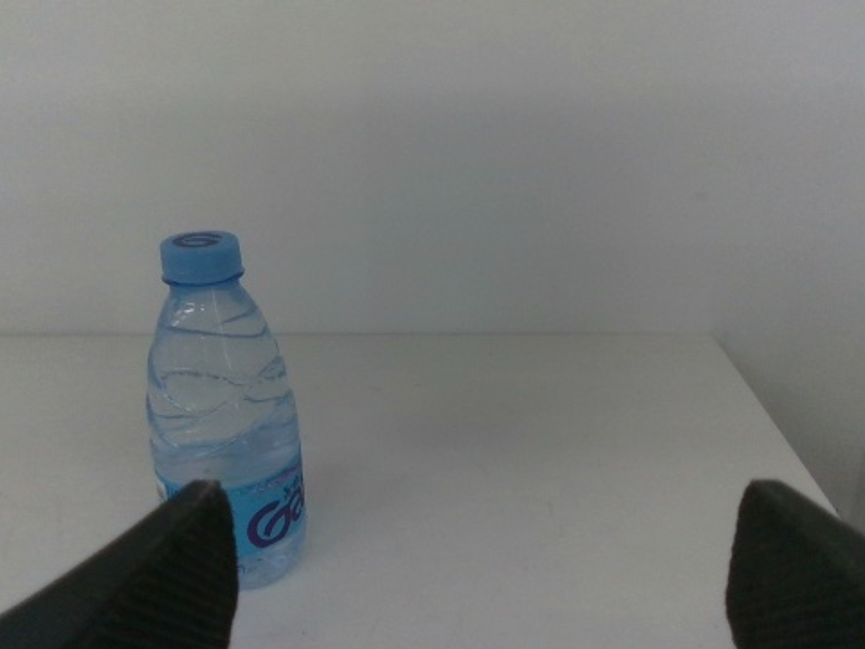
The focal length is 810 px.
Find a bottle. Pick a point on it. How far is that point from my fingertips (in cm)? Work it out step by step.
Where the fingertips would meet: at (479, 549), depth: about 11.9 cm
Bottle: at (218, 395), depth: about 34.2 cm
Forward = object depth - fingertip depth = 34.2 - 11.9 = 22.3 cm
Right of the fingertips: about -9.6 cm
Down from the fingertips: about -0.4 cm
Total distance = sqrt(forward^2 + right^2 + down^2) = sqrt(22.3^2 + (-9.6)^2 + (-0.4)^2) = 24.3 cm
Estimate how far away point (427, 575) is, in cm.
38.9
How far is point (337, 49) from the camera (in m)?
0.558
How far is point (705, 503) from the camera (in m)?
0.443
